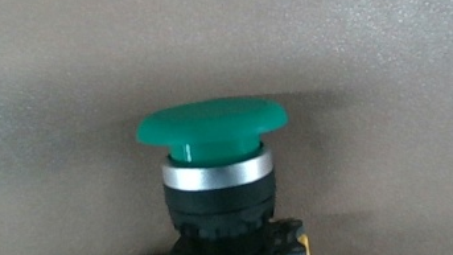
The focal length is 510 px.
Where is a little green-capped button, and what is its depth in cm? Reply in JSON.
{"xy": [210, 132], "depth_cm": 12.6}
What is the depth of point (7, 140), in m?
0.16
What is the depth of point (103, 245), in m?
0.16
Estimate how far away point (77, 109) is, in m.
0.16
